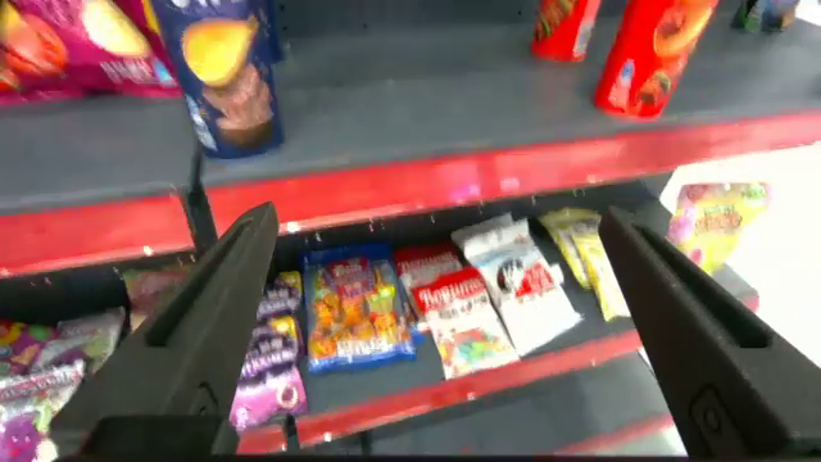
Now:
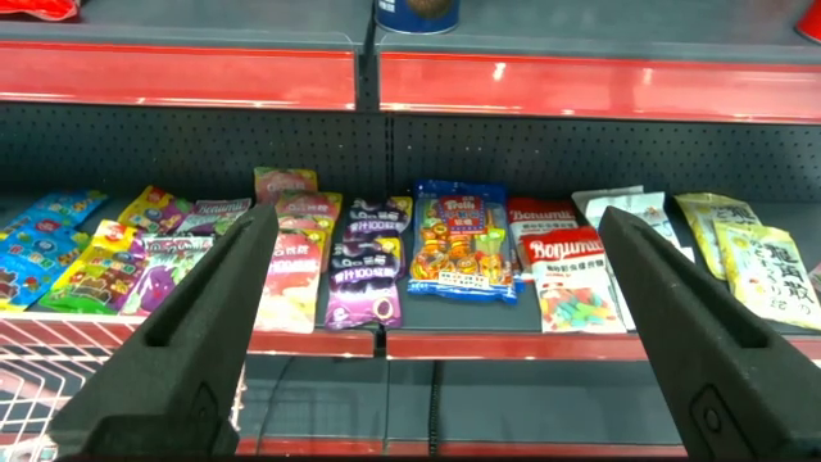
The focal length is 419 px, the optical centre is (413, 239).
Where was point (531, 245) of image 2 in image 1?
[421, 295]
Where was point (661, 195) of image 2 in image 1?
[525, 223]
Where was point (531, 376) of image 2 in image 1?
[456, 409]
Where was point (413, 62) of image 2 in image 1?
[242, 192]
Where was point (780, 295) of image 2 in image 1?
hidden
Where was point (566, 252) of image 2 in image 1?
[452, 295]
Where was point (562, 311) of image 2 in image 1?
[460, 352]
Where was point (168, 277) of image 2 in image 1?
[29, 427]
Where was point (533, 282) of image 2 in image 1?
[429, 332]
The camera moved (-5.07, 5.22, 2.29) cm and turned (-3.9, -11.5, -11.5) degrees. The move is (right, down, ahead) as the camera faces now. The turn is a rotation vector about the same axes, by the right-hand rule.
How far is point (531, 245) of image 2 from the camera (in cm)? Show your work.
Same point in image 1: (421, 295)
Lens distortion: small
Corrected for the turn = (421, 295) rotated by (3.9, 11.5, 11.5) degrees = (497, 276)
Disparity in x = 497 - 531 = -34 px
Pixels from centre = 497 - 413 = 84 px
Depth = (focal length * move right - pixels from centre * move ahead) / disparity = (419 * (-5.07) - 84 * 2.29) / (-34) = (-2124.33 - 192.36) / (-34) = -2316.69 / (-34) = 68.1 cm
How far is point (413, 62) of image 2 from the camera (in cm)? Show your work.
Same point in image 1: (242, 192)
Lens distortion: small
Corrected for the turn = (242, 192) rotated by (3.9, 11.5, 11.5) degrees = (347, 143)
Disparity in y = 143 - 62 = 81 px
Pixels from centre = 143 - 239 = -96 px
Depth = (focal length * move down - pixels from centre * move ahead) / disparity = (419 * 5.22 - (-96) * 2.29) / 81 = (2187.18 - (-219.84)) / 81 = 2407.02 / 81 = 29.7 cm
